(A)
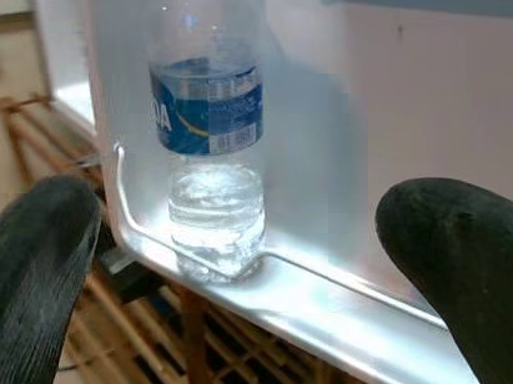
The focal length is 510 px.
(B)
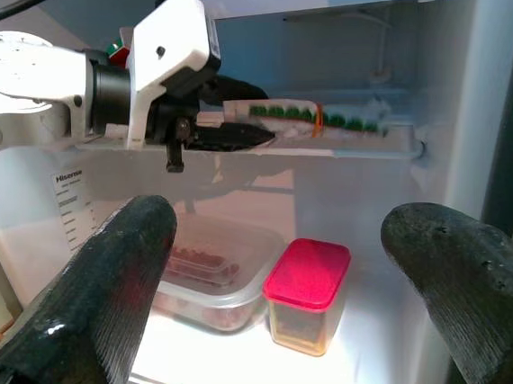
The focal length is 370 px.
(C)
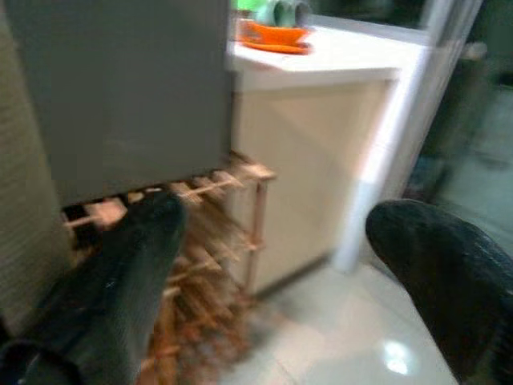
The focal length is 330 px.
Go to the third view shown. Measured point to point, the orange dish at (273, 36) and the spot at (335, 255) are 719 millimeters apart.
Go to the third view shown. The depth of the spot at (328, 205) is 969 millimeters.
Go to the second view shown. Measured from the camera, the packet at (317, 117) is 279 millimeters away.
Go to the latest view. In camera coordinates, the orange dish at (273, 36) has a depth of 831 millimeters.
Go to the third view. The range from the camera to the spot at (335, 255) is 1117 millimeters.
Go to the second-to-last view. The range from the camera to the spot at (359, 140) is 287 millimeters.
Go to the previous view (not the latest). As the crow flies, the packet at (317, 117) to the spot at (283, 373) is 215 millimeters.
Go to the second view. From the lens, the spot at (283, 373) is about 309 millimeters away.
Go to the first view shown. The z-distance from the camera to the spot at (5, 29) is 828 millimeters.
